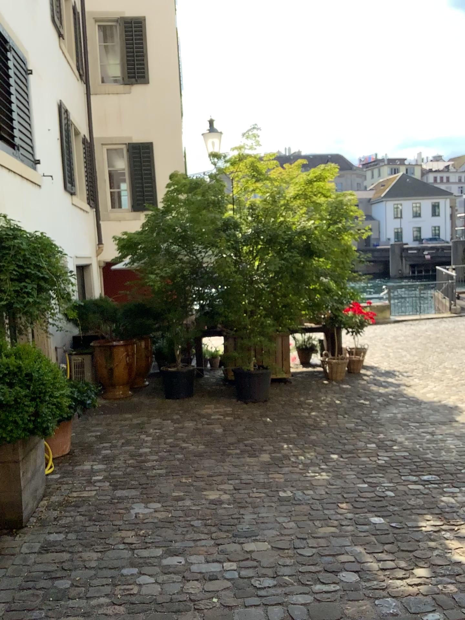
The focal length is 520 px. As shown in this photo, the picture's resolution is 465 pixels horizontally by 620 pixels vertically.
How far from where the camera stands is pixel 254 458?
4348mm

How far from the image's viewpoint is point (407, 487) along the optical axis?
365 centimetres

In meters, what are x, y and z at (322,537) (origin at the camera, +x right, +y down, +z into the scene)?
(0.51, 1.31, 2.96)

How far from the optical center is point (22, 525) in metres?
3.17

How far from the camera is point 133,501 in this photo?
350 centimetres

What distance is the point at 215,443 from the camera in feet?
15.6

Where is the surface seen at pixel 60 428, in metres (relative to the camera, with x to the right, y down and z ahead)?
(-1.47, 1.02, 4.42)

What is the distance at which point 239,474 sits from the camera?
13.0 ft

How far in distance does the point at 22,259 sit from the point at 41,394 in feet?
4.71

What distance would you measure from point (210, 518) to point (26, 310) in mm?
2119

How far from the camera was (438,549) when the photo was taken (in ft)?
9.26

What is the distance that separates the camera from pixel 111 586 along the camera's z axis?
253cm

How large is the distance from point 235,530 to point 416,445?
2.11 meters

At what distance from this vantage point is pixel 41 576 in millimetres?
2621

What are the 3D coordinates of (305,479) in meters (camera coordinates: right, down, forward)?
(0.53, 1.27, 3.84)

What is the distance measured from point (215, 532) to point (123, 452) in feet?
5.64
